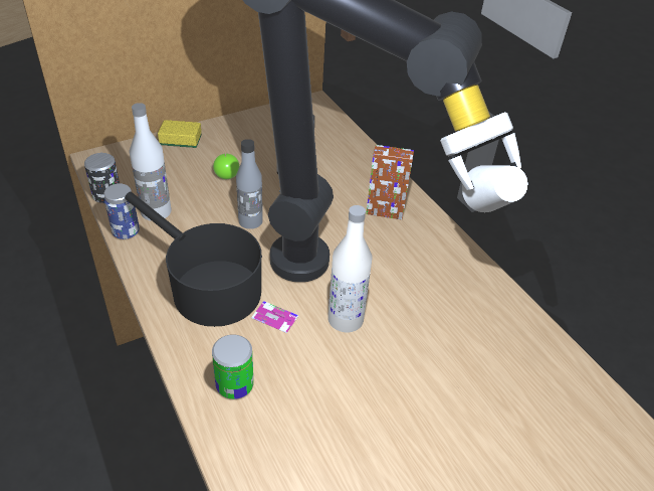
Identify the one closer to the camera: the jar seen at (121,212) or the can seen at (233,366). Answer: can
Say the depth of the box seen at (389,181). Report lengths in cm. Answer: 157
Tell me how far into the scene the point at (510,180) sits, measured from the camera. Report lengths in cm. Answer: 114
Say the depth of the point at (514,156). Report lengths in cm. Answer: 118
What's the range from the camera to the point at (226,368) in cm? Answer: 117
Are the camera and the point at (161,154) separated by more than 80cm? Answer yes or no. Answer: yes
